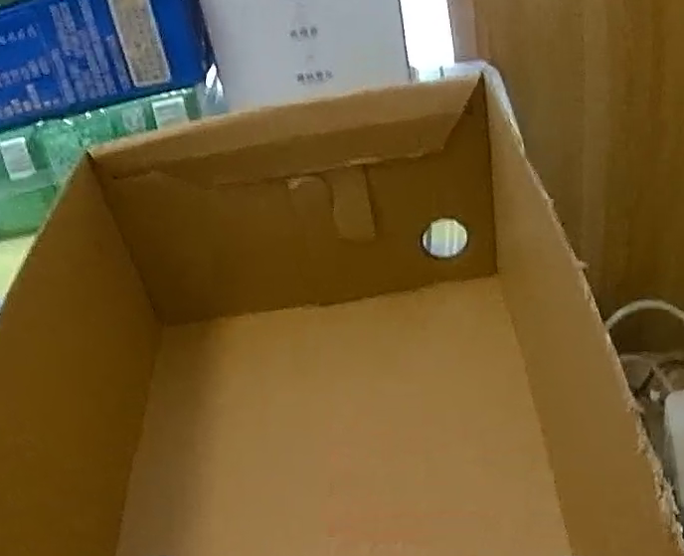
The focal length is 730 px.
**the depth at the white box near 307,4?**
Around 47.9 cm.

**The blue box near 39,64 — depth?**
Around 49.3 cm.

**what depth is the surface at 541,194 at**
Around 26.6 cm.

**Can you tell how far the surface at 127,533 is from the camera?**
Around 33.4 cm.

**Depth reading at the surface at 654,77?**
Around 68.7 cm.

